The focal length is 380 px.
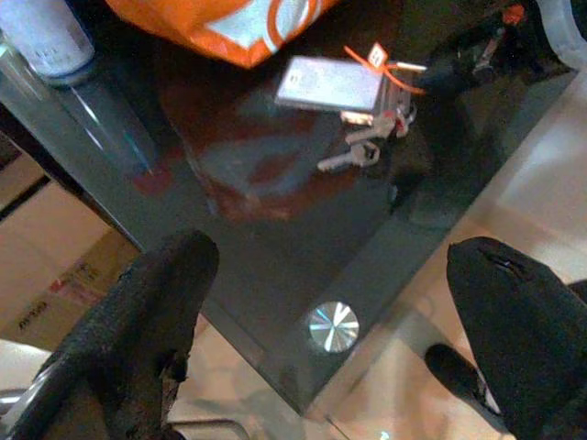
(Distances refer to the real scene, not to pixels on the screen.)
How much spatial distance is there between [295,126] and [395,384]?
60.4 cm

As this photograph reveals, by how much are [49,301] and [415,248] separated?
2.190 ft

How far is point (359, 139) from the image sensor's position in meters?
0.268

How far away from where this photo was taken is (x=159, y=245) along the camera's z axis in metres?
0.085

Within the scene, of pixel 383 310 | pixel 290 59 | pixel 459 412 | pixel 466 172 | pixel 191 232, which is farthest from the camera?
pixel 459 412

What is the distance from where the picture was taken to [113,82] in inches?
13.23

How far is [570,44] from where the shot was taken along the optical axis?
243 millimetres

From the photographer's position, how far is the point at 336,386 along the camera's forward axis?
227mm

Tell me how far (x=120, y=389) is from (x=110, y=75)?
35.3 centimetres

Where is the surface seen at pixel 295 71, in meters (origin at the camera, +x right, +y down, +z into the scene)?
(-0.001, -0.125, 0.311)

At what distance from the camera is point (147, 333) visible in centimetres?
6.5

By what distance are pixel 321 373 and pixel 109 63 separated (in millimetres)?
330

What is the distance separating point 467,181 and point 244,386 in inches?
25.70

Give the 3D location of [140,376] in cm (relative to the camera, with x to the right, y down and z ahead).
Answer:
(-2.7, 2.7, 6.4)

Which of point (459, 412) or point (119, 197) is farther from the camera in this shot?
point (459, 412)

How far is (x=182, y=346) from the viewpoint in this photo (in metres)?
0.079

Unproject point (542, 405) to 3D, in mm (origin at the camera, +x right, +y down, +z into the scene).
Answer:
(43, 32, 65)

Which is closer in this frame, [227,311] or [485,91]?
[227,311]

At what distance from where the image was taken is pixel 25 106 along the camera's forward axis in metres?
0.338

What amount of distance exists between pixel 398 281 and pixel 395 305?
14mm

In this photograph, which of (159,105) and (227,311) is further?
(159,105)

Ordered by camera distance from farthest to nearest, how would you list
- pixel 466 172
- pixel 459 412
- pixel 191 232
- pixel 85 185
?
pixel 459 412 > pixel 85 185 > pixel 466 172 > pixel 191 232

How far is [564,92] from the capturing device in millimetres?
273
